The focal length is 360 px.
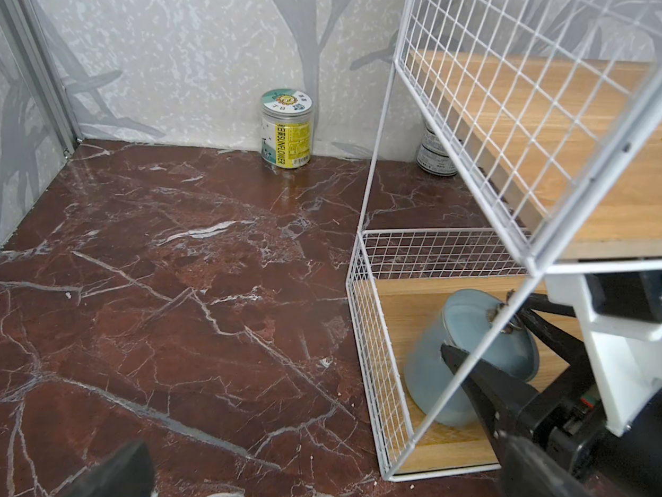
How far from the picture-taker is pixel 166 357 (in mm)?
340

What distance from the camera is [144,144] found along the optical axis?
22.44 inches

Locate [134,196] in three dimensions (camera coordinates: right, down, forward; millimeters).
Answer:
(-271, -67, 487)

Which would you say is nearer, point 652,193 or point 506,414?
point 652,193

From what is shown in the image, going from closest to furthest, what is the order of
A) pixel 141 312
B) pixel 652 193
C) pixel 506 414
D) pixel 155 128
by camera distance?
1. pixel 652 193
2. pixel 506 414
3. pixel 141 312
4. pixel 155 128

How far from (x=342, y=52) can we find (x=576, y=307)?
490 mm

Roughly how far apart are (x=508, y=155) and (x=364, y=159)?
1.518 feet

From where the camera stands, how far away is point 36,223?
1.417 ft

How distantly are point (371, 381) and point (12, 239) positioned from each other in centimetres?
43.8

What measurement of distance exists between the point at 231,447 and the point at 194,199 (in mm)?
316

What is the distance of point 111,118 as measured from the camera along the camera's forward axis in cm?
57.5

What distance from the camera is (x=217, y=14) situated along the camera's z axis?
49.7 centimetres

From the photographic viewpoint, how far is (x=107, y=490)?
0.252 feet

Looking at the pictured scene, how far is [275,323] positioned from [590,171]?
1.051 feet

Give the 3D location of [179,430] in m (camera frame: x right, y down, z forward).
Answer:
(-0.130, 0.146, 0.299)

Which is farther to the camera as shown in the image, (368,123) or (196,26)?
(368,123)

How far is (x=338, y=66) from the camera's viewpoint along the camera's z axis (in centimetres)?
55.5

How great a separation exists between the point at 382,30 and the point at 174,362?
0.497 metres

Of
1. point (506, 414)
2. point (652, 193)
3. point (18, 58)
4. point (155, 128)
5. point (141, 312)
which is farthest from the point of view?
point (155, 128)

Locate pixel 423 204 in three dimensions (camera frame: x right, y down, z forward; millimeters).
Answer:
(142, -64, 555)

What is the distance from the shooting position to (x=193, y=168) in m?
0.544

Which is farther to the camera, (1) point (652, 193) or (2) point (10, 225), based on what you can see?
(2) point (10, 225)

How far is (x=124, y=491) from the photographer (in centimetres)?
8.3
